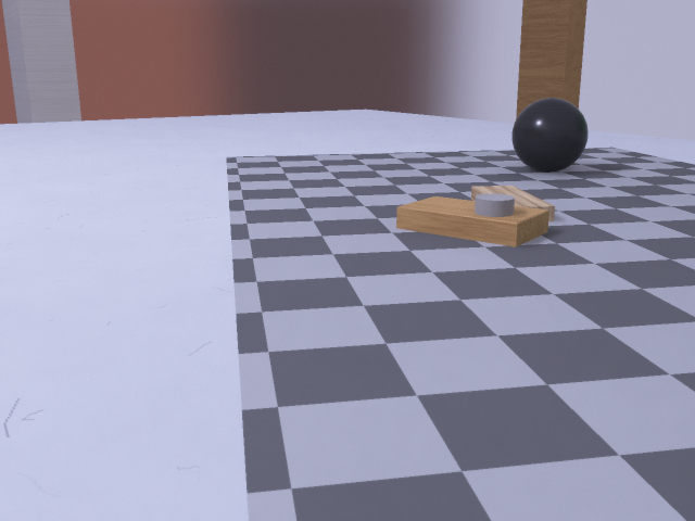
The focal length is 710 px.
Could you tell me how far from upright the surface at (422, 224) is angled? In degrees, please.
around 0 degrees
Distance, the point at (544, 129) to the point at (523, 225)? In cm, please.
around 21.6 centimeters
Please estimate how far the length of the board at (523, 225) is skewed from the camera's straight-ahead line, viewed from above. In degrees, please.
around 53 degrees
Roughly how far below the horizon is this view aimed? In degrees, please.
around 15 degrees
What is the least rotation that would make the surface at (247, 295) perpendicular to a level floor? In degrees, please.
around 90 degrees
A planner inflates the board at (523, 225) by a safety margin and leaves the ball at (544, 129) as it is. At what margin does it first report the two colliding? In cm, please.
around 17.0 centimeters
